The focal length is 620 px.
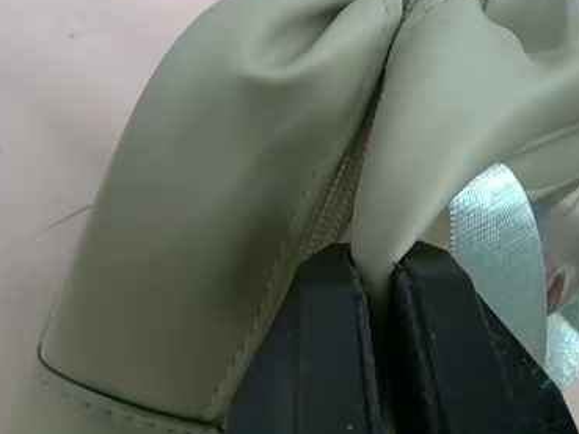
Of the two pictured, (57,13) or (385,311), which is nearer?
(385,311)

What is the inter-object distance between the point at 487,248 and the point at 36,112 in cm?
29.3

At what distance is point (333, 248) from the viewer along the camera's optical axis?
0.09 metres

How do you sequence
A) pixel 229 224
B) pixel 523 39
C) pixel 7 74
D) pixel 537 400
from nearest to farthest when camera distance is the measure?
pixel 537 400 → pixel 229 224 → pixel 523 39 → pixel 7 74

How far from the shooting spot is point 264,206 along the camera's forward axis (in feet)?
0.35

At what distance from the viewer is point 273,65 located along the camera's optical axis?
0.11 meters

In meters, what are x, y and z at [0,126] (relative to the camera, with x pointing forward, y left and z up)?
(0.319, 0.146, 0.046)

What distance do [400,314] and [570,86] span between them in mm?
68

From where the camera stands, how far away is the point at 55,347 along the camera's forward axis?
4.46 inches

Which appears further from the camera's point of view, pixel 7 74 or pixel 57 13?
pixel 57 13

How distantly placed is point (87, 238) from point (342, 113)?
0.05 metres

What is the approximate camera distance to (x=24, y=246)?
25.8 cm

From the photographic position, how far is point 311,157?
0.11 meters

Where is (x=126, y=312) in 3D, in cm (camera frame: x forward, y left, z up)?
(10.9, 2.8, -1.7)

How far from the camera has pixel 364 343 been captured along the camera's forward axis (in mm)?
68

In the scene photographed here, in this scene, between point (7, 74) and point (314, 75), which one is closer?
point (314, 75)

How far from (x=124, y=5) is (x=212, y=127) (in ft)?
1.43

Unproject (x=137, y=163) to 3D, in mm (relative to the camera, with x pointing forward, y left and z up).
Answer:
(107, 26, 9)

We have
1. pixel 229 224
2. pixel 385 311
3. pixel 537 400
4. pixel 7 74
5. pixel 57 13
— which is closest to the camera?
pixel 537 400

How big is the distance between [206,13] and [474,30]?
49mm

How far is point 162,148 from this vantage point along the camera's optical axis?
0.11 meters

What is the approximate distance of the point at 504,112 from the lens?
102 millimetres

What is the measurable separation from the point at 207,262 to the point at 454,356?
52mm
